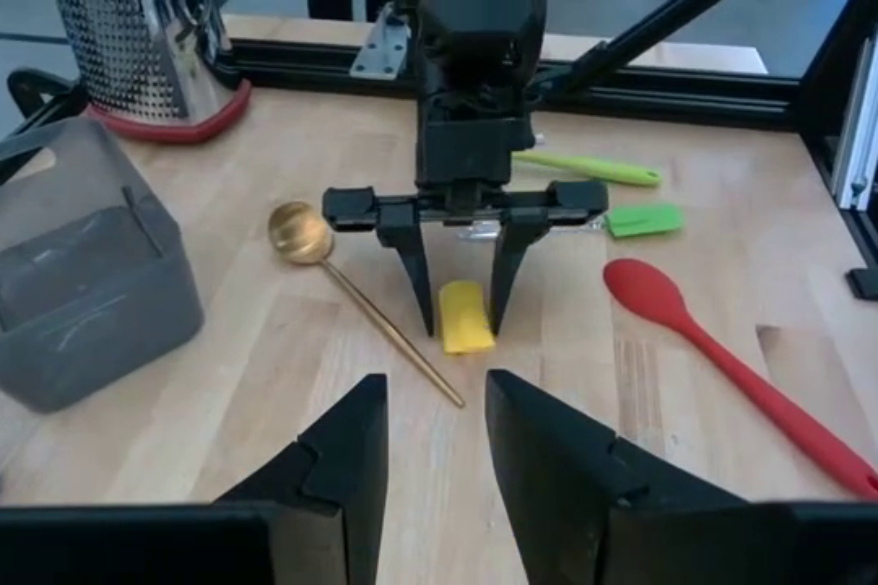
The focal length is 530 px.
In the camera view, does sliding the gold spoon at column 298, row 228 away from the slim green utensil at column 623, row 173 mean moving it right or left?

left

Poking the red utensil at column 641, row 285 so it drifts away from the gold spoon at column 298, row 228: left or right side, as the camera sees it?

left

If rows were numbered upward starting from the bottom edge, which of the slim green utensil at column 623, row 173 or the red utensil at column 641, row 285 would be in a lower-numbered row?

the red utensil

